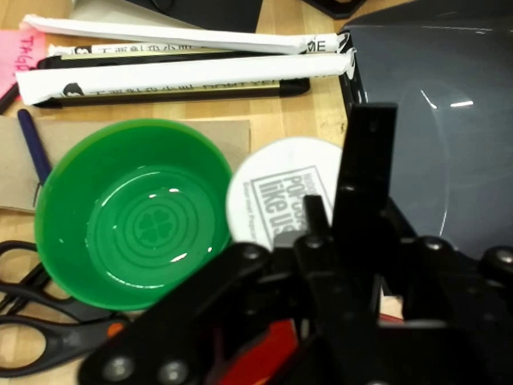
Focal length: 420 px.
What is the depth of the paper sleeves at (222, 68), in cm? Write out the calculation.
Real size ~ 25.8 cm
Edges: (19, 88), (353, 56)
Size in pixels = sqrt((353 - 19)**2 + (88 - 56)**2) = 336 px
Depth = focal length * real size / size in pixels = 420 * 25.8 / 336 = 32.2 cm
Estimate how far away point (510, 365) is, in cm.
7.2
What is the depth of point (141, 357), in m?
0.08
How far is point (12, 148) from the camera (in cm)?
32.2
